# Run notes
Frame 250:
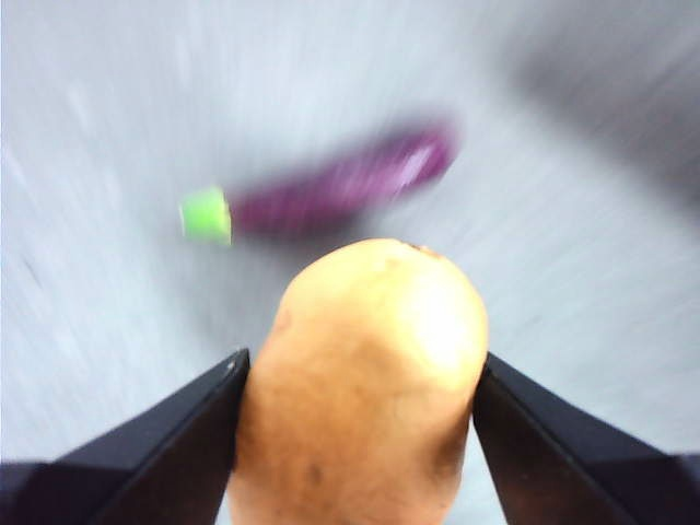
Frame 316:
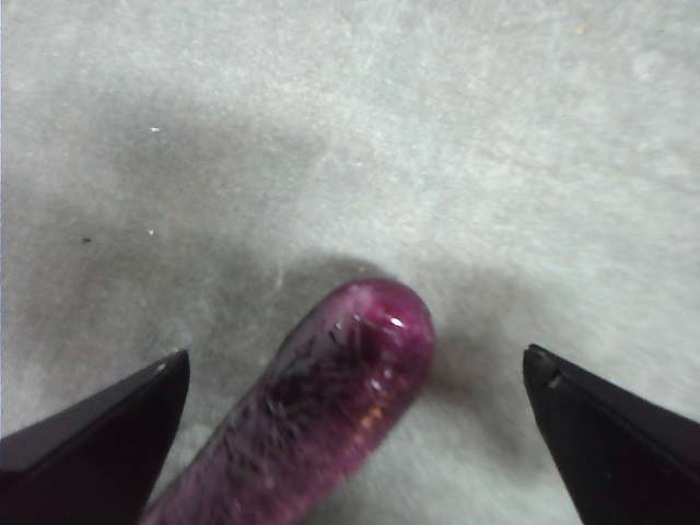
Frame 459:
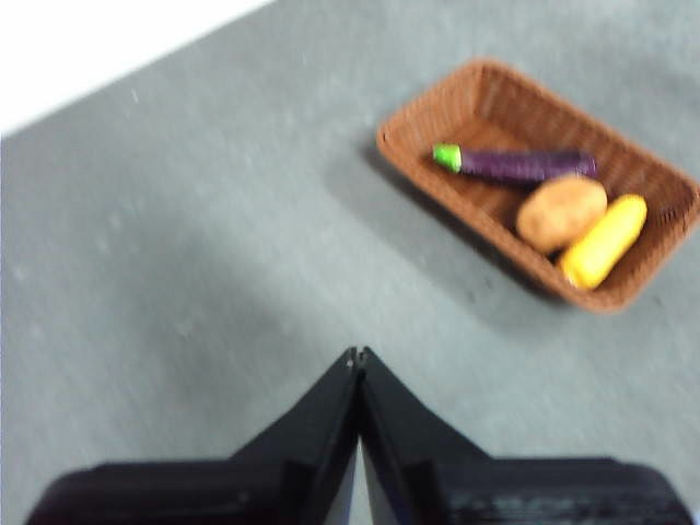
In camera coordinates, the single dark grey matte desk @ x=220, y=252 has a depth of 52.8 cm.
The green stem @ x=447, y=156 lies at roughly 55.4 cm from the camera.
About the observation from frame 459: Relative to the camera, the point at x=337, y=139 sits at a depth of 60.7 cm.
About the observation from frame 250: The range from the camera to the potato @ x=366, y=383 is 9.4 cm.
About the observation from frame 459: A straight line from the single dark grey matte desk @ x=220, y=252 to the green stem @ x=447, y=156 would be 27.0 cm long.
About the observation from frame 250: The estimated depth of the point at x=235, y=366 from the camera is 11.7 cm.
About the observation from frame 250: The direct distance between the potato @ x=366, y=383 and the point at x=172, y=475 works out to 3.8 cm.
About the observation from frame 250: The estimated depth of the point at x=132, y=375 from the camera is 32.5 cm.
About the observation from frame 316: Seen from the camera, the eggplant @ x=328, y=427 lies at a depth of 14.7 cm.
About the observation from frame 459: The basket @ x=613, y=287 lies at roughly 45.6 cm from the camera.
